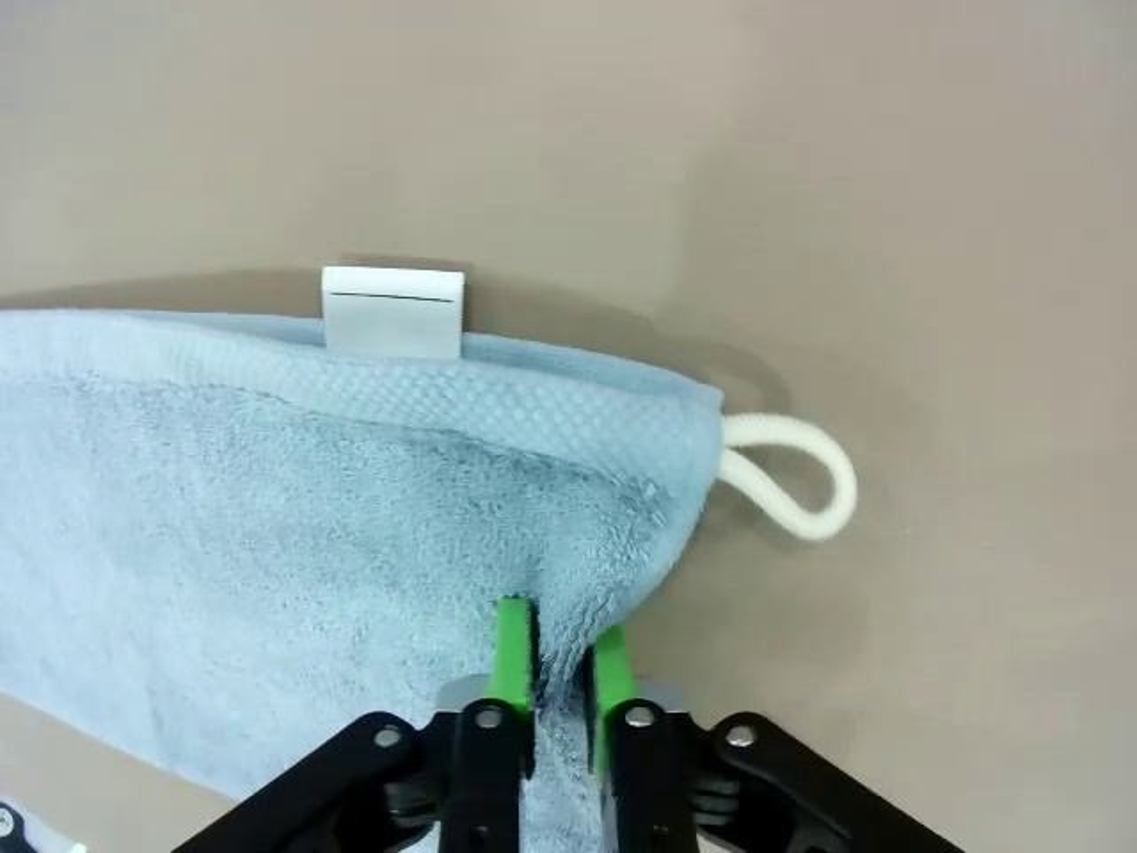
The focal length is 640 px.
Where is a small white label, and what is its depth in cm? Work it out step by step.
Location: (384, 311)
Edge pixels: (390, 355), (393, 268)
Size in pixels = √((393 − 390)² + (355 − 268)²) = 87 px
True size ≈ 1.8 cm
Depth = focal length × true size ÷ size in pixels = 640 × 1.8 ÷ 87 = 13.2 cm
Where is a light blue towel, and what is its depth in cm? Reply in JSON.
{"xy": [267, 534], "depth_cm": 14.1}
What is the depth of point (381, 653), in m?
0.148
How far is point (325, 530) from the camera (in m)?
0.138
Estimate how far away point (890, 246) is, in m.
0.113
